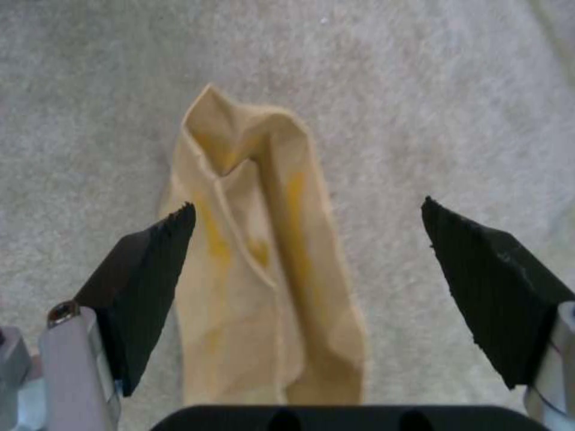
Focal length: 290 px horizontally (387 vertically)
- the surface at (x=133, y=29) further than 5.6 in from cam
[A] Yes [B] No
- A
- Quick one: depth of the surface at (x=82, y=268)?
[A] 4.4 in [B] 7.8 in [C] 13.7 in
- B
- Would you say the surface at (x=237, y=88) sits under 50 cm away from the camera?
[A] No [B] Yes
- B
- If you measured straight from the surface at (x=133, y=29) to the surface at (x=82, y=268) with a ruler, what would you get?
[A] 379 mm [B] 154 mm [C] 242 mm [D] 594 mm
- B
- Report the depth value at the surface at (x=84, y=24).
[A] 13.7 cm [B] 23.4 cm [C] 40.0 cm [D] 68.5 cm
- B
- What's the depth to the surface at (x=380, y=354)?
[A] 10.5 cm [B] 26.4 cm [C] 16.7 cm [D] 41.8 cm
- B
